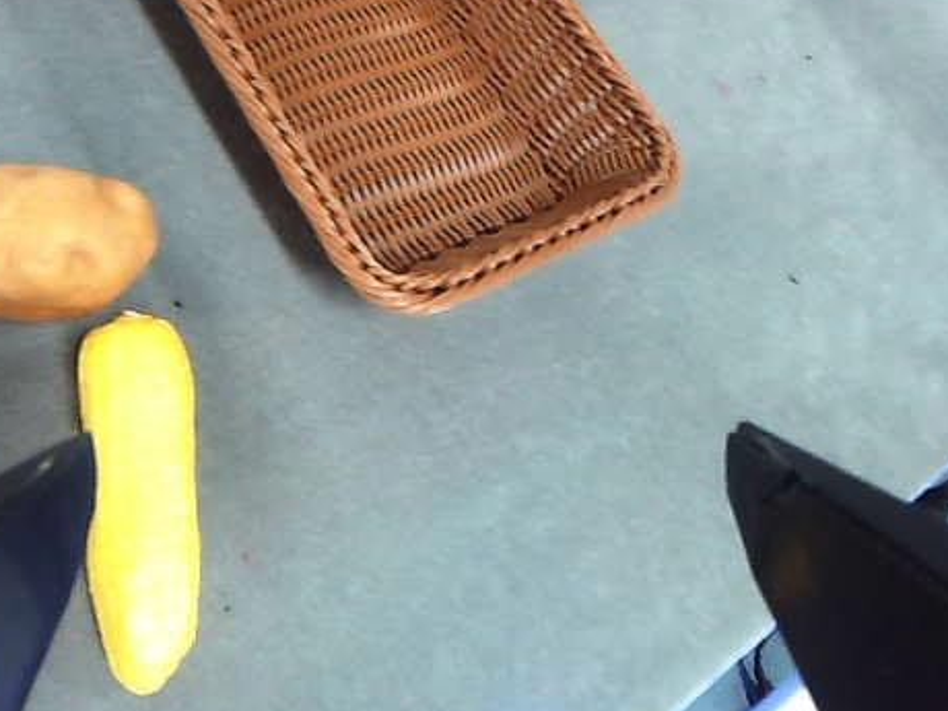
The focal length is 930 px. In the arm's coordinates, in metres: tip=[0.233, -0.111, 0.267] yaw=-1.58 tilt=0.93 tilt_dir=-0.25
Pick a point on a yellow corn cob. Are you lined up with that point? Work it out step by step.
Yellow corn cob: at (137, 376)
Spot straight below the gripper: (201, 689)
Error right in the image ≈ -0.040 m
Error up in the image ≈ 0.100 m
Image right, in the arm's axes = (cos(yaw), sin(yaw)) = (cos(-1.58), sin(-1.58)) = (-0.009, -1.000)
Image up, in the arm's axes = (-sin(yaw), cos(yaw)) = (1.000, -0.009)
Move = error right · image right + error up · image up = -0.040 · (-0.009, -1.000) + 0.100 · (1.000, -0.009) = (0.100, 0.039) m
New position = tip + move = (0.233, -0.111) + (0.100, 0.039) = (0.333, -0.072) m
Distance to move = √(0.100² + 0.039²) = 0.107 m
Lined up (within 0.02 m)? 0.107 ≥ 0.02, so no
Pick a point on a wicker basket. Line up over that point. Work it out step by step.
Wicker basket: at (448, 118)
Spot straight below the gripper: (201, 689)
Error right in the image ≈ 0.097 m
Error up in the image ≈ 0.281 m
Image right, in the arm's axes = (cos(yaw), sin(yaw)) = (cos(-1.58), sin(-1.58)) = (-0.009, -1.000)
Image up, in the arm's axes = (-sin(yaw), cos(yaw)) = (1.000, -0.009)
Move = error right · image right + error up · image up = 0.097 · (-0.009, -1.000) + 0.281 · (1.000, -0.009) = (0.280, -0.100) m
New position = tip + move = (0.233, -0.111) + (0.280, -0.100) = (0.513, -0.211) m
Distance to move = √(0.280² + (-0.100)²) = 0.297 m
Lined up to begin with (within 0.02 m)? 0.297 ≥ 0.02, so no
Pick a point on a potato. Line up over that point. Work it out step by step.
Potato: at (13, 242)
Spot straight below the gripper: (201, 689)
Error right in the image ≈ -0.089 m
Error up in the image ≈ 0.138 m
Image right, in the arm's axes = (cos(yaw), sin(yaw)) = (cos(-1.58), sin(-1.58)) = (-0.009, -1.000)
Image up, in the arm's axes = (-sin(yaw), cos(yaw)) = (1.000, -0.009)
Move = error right · image right + error up · image up = -0.089 · (-0.009, -1.000) + 0.138 · (1.000, -0.009) = (0.139, 0.088) m
New position = tip + move = (0.233, -0.111) + (0.139, 0.088) = (0.372, -0.023) m
Distance to move = √(0.139² + 0.088²) = 0.165 m
Lined up to begin with (within 0.02 m)? 0.165 ≥ 0.02, so no
